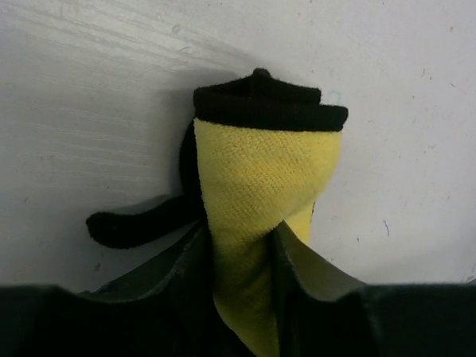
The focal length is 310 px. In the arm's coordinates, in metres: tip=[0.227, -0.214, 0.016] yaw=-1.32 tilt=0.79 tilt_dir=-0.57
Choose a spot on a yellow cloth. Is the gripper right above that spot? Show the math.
Yellow cloth: pixel (264, 177)
Going straight down, the gripper lands at: (229, 210)
Gap right in the picture ≈ -0.010 m (measured in the arm's xy plane; from this camera angle, the point appears right of the landing spot)
Gap up in the picture ≈ 0.033 m
Picture right, in the arm's axes = (cos(yaw), sin(yaw)) = (cos(-1.32), sin(-1.32)) = (0.248, -0.969)
Picture up, in the arm's axes = (-sin(yaw), cos(yaw)) = (0.969, 0.248)
Move = gap right × picture right + gap up × picture up = -0.010 × (0.248, -0.969) + 0.033 × (0.969, 0.248) = (0.029, 0.018) m
Target = tip + move = (0.227, -0.214) + (0.029, 0.018) = (0.256, -0.196) m
Length of the move = √(0.029² + 0.018²) = 0.034 m
Lined up (within 0.02 m)? 0.034 ≥ 0.02, so no
